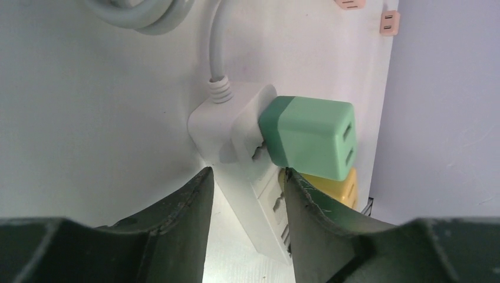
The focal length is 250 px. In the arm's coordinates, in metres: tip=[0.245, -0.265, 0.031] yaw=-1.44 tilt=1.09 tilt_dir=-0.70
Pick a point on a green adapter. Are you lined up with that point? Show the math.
Green adapter: at (306, 125)
Going straight down, the gripper lands at: (248, 172)
Gap right in the picture ≈ -0.002 m
Gap up in the picture ≈ 0.032 m
Picture right, in the arm's axes = (cos(yaw), sin(yaw)) = (cos(-1.44), sin(-1.44)) = (0.130, -0.991)
Picture up, in the arm's axes = (-sin(yaw), cos(yaw)) = (0.991, 0.130)
Move = gap right * picture right + gap up * picture up = -0.002 * (0.130, -0.991) + 0.032 * (0.991, 0.130) = (0.031, 0.006) m
Goal = tip + move = (0.245, -0.265) + (0.031, 0.006) = (0.276, -0.259) m
Distance to move = sqrt(0.031^2 + 0.006^2) = 0.032 m
Lined up (within 0.02 m)? 0.032 >= 0.02, so no
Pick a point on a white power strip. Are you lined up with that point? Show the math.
White power strip: at (223, 124)
Going straight down, the gripper lands at: (248, 172)
Gap right in the picture ≈ -0.021 m
Gap up in the picture ≈ 0.031 m
Picture right, in the arm's axes = (cos(yaw), sin(yaw)) = (cos(-1.44), sin(-1.44)) = (0.130, -0.991)
Picture up, in the arm's axes = (-sin(yaw), cos(yaw)) = (0.991, 0.130)
Move = gap right * picture right + gap up * picture up = -0.021 * (0.130, -0.991) + 0.031 * (0.991, 0.130) = (0.028, 0.025) m
Goal = tip + move = (0.245, -0.265) + (0.028, 0.025) = (0.273, -0.240) m
Distance to move = sqrt(0.028^2 + 0.025^2) = 0.038 m
Lined up (within 0.02 m)? 0.038 >= 0.02, so no
